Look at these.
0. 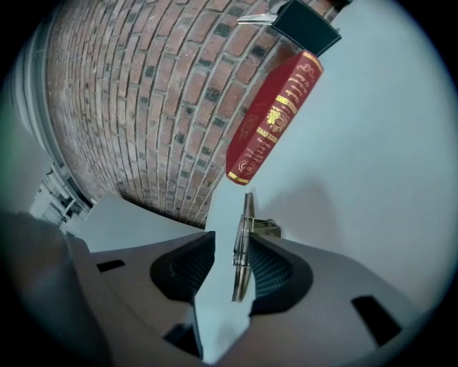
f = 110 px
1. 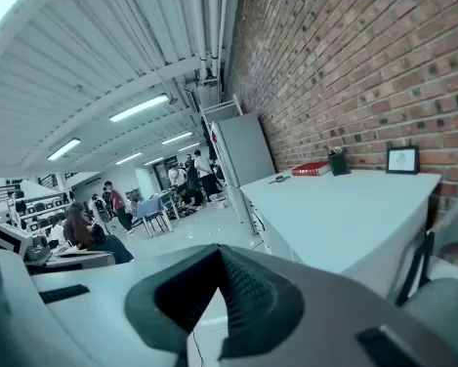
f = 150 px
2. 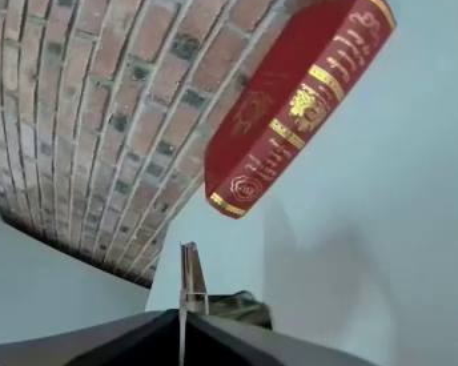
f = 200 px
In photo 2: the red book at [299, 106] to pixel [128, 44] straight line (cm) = 30.3
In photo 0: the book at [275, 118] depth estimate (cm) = 14.5
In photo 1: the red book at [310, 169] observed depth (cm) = 90.5
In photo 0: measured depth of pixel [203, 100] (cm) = 28.3
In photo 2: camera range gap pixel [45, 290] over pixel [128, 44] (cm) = 14.8
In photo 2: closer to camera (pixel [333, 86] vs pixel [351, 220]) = pixel [351, 220]
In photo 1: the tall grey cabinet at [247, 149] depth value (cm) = 172.3
